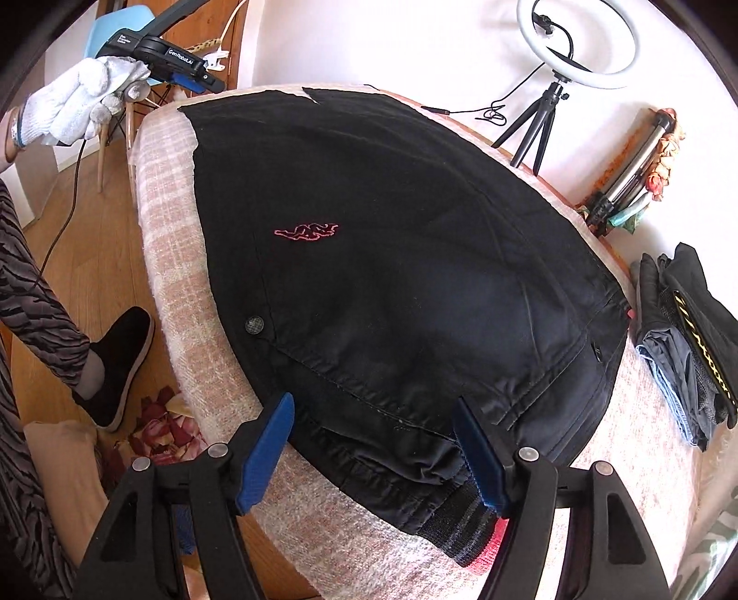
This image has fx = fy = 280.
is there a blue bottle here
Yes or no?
no
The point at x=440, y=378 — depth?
Seen from the camera, the point at x=440, y=378 lies at a depth of 139 mm.
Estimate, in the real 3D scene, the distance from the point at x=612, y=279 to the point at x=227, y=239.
In the real scene, the point at x=612, y=279 and the point at x=227, y=239 are separated by 425 mm, point to point.
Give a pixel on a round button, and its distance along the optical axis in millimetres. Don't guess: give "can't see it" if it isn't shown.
x=255, y=324, 131 mm
